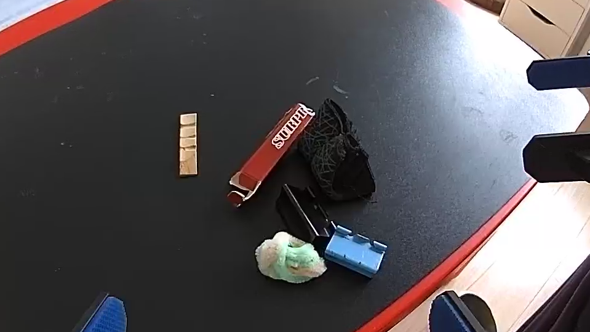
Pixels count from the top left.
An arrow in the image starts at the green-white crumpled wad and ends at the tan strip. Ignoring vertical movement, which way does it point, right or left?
left
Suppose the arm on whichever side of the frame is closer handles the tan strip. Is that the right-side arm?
no
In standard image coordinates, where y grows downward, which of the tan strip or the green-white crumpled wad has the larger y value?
the green-white crumpled wad
